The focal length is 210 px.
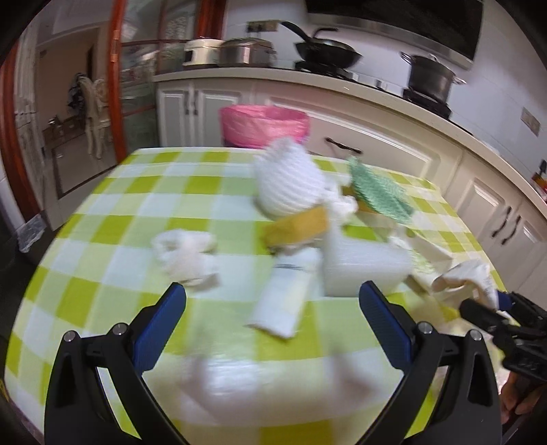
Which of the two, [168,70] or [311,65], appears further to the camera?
[168,70]

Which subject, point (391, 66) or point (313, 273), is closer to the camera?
point (313, 273)

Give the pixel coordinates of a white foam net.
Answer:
(291, 181)

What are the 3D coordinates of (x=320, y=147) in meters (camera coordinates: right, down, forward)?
(0.162, -0.262, 0.670)

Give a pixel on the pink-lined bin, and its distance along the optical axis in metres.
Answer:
(263,123), 0.438 metres

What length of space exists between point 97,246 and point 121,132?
123.9cm

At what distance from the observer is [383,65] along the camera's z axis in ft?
2.491

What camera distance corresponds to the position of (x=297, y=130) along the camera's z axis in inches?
18.75

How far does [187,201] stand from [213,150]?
197 millimetres

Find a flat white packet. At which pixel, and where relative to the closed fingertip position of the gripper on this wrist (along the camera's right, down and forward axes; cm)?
[287,298], offset (1.2, 2.5, 3.4)

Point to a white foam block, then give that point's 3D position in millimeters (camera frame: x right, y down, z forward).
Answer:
[366,267], at (82, 37, 170)

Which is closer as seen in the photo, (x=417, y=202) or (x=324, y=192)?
(x=324, y=192)

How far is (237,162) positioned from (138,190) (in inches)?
7.75

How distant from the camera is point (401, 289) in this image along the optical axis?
20.7 centimetres

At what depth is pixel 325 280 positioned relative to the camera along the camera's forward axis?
7.36 inches

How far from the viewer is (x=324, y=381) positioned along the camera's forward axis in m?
0.133

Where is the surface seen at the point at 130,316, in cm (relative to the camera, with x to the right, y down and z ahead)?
(-13.2, 8.5, 15.0)

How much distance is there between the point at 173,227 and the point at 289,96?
605 mm

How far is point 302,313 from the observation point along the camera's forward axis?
181 mm

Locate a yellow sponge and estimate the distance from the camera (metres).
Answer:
(297, 226), 0.186 metres

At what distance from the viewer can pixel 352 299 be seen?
0.641 feet

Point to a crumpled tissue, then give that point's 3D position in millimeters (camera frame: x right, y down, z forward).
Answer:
[186, 253], at (-72, 24, 166)

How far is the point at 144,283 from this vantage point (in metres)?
0.180
